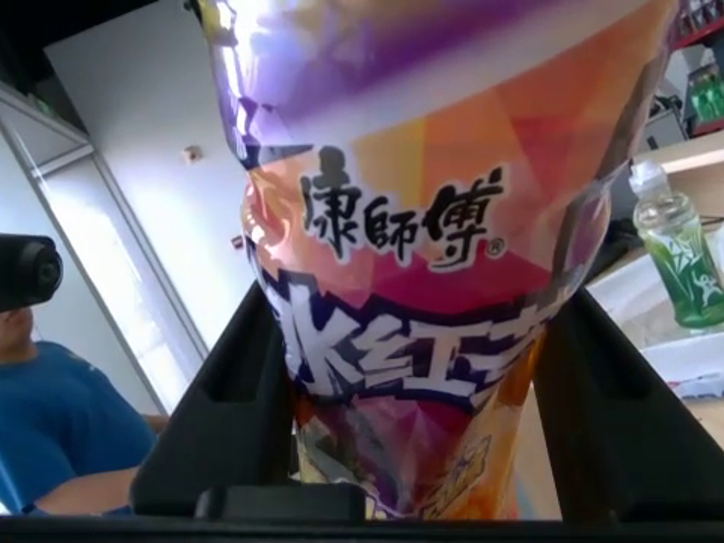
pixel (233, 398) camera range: 84 mm
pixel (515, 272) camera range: 67 mm
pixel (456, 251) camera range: 63 mm
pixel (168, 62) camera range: 3471 mm
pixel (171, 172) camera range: 3556 mm
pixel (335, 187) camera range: 61 mm
